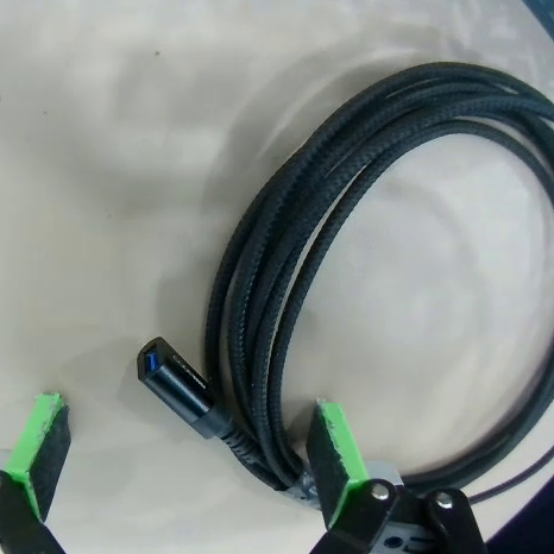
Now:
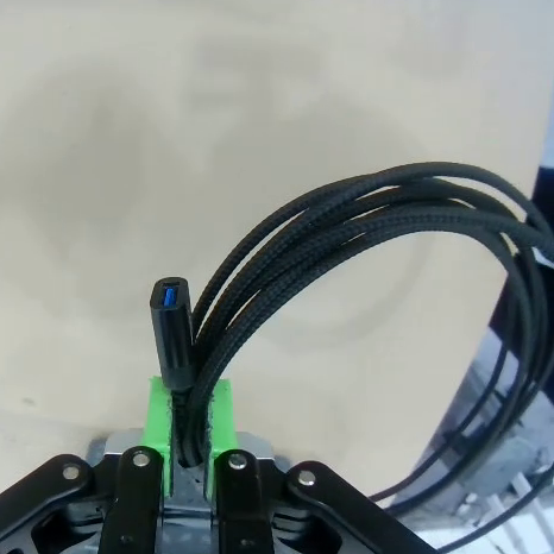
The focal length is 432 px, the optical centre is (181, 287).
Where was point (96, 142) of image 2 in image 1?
out of view
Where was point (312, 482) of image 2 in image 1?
on the gripper
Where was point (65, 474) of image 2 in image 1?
on the gripper
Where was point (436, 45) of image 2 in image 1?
[486, 388]
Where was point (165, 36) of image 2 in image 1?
out of view
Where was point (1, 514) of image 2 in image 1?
on the gripper
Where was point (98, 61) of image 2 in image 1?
out of view
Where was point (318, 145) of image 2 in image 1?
[199, 495]
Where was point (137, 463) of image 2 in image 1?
on the gripper
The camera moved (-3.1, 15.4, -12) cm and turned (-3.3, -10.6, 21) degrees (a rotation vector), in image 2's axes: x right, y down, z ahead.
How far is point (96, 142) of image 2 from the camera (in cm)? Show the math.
Match in image 1: out of view, so can't triangulate
Depth by eye: about 27.5 cm
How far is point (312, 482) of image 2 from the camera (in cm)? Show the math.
Match in image 1: it moves with the camera, so can't triangulate
Depth by eye: about 9.0 cm
